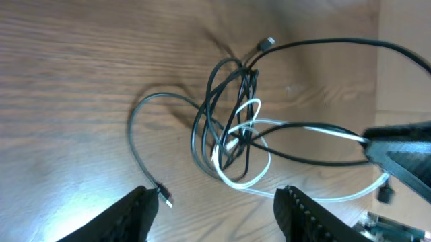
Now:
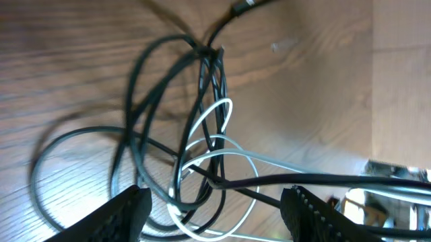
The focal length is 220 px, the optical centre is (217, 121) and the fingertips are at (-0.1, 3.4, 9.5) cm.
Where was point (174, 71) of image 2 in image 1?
[229, 79]
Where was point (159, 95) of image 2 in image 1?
[222, 89]
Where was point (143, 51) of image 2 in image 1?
[217, 64]
